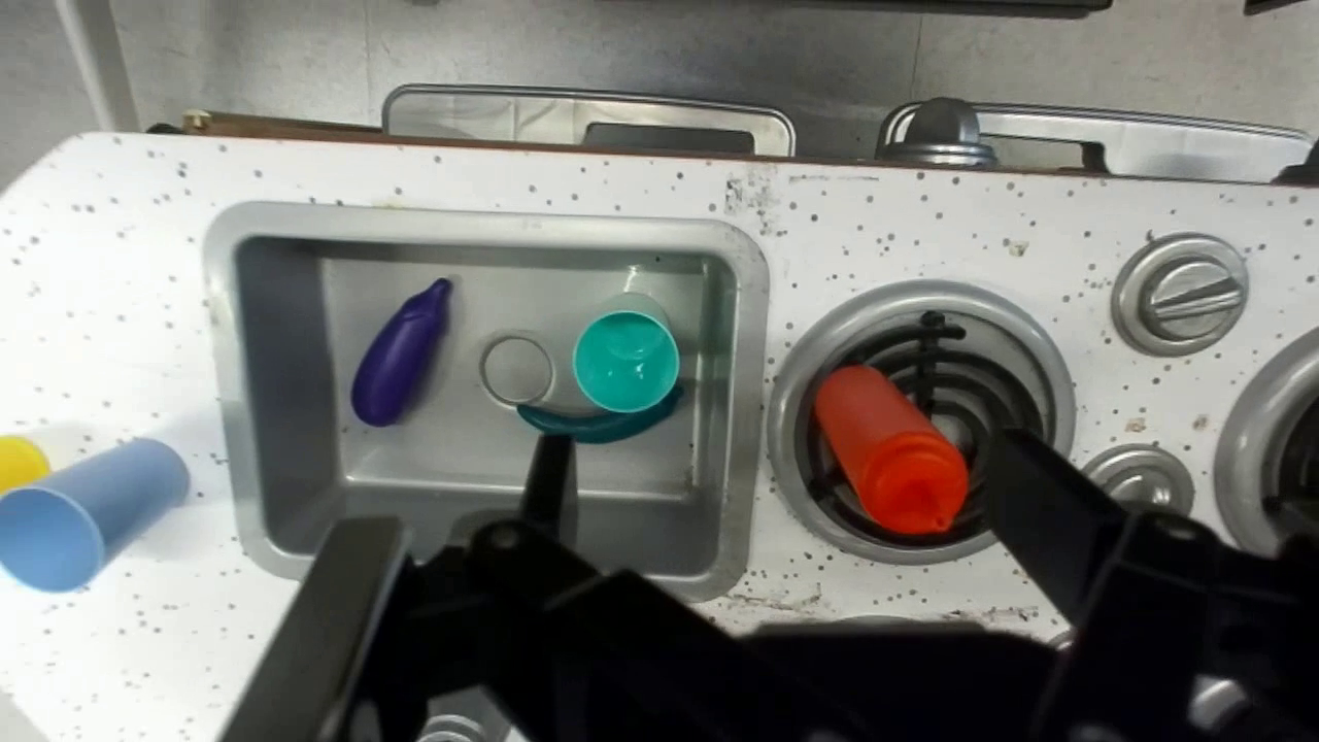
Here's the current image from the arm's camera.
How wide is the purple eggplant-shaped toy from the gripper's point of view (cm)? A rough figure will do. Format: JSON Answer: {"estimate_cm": 3}
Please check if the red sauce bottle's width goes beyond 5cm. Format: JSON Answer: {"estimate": false}
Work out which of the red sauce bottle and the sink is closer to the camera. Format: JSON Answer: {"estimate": "red sauce bottle"}
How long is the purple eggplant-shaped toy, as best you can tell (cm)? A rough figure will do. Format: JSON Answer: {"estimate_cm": 8}
